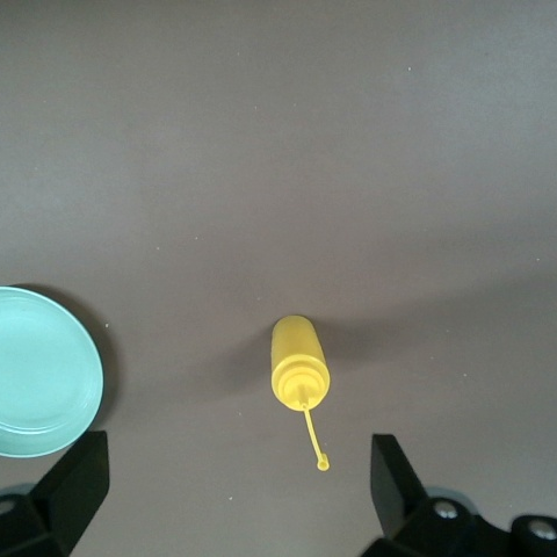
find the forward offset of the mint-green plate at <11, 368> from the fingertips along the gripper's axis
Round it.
0.34 meters
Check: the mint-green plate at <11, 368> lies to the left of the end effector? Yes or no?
Yes
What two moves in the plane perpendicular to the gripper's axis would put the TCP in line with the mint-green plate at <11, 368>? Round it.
Left: 0.28 meters, then down: 0.08 meters
